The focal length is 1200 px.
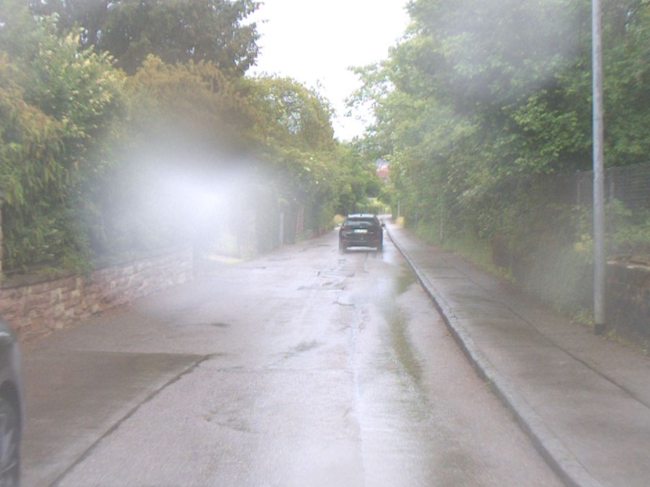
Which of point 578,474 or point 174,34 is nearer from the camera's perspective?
point 578,474

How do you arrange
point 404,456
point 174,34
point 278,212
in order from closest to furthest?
1. point 404,456
2. point 174,34
3. point 278,212

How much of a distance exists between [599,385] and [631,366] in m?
1.53

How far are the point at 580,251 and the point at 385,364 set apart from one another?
12.0 feet

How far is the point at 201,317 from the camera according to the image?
1790cm

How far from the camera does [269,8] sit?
26669 millimetres

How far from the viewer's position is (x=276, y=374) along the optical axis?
1227 centimetres

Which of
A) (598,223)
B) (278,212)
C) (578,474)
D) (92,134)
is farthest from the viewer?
(278,212)

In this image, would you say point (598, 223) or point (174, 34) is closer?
point (598, 223)

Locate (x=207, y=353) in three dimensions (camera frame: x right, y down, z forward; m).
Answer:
(-1.36, 1.21, 13.92)

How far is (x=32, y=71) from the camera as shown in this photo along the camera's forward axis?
14967mm

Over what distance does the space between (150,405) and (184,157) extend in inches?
497

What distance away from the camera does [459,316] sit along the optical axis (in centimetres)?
1721

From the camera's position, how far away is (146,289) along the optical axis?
823 inches

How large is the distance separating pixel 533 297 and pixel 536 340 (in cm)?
607

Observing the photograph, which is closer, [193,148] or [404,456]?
[404,456]

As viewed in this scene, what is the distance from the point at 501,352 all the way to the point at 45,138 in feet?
18.5

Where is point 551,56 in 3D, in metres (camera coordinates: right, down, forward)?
(3.46, -2.73, 18.24)

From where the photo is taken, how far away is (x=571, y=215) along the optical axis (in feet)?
58.0

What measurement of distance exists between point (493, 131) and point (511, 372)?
754 cm

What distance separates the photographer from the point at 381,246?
4765 centimetres

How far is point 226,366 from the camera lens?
13.0m

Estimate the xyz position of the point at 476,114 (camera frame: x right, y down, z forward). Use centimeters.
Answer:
(230, -186, 1812)
